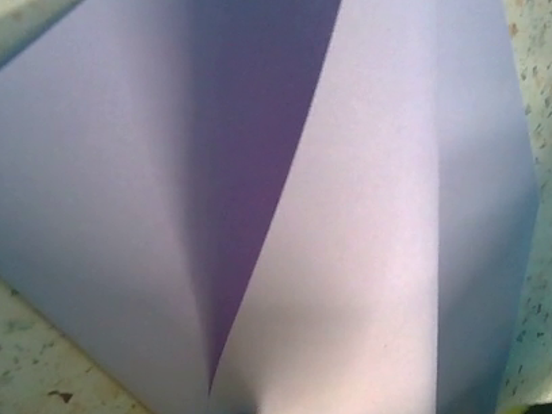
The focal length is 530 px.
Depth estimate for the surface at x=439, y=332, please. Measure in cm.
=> 12.0
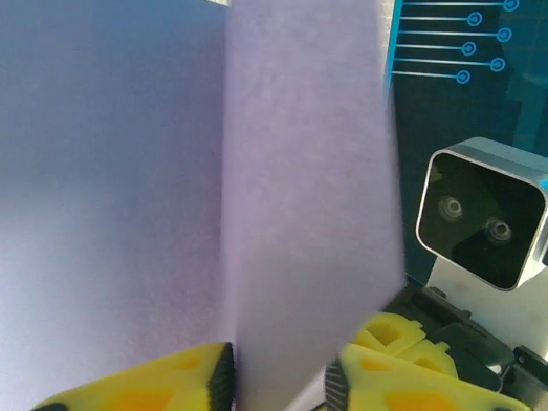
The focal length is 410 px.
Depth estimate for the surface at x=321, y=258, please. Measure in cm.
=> 9.1
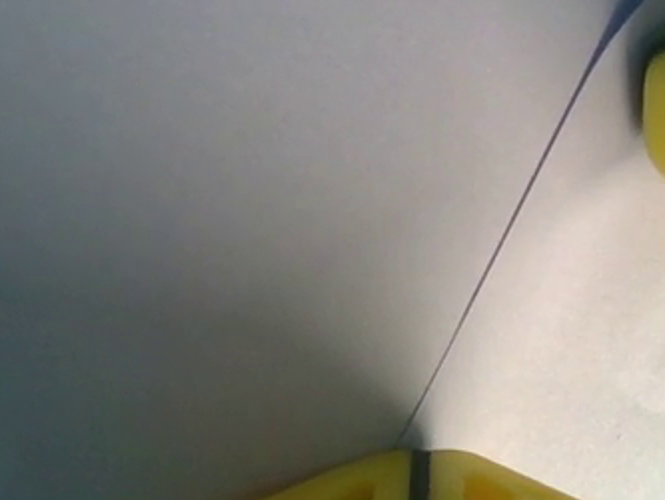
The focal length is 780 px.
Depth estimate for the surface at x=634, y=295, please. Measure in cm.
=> 10.1
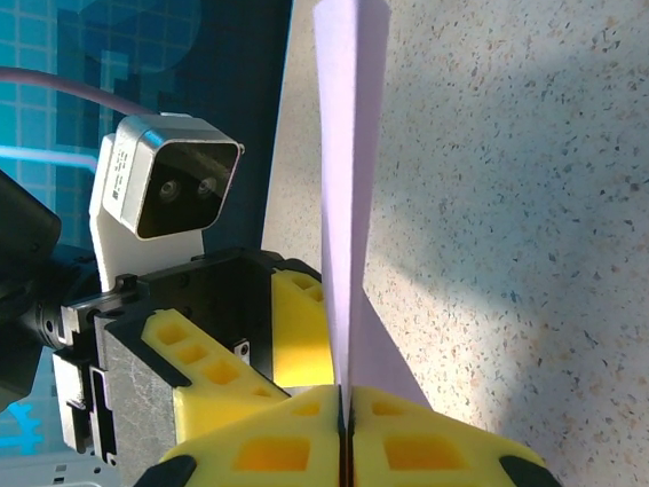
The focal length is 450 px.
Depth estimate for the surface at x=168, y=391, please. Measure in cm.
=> 13.0
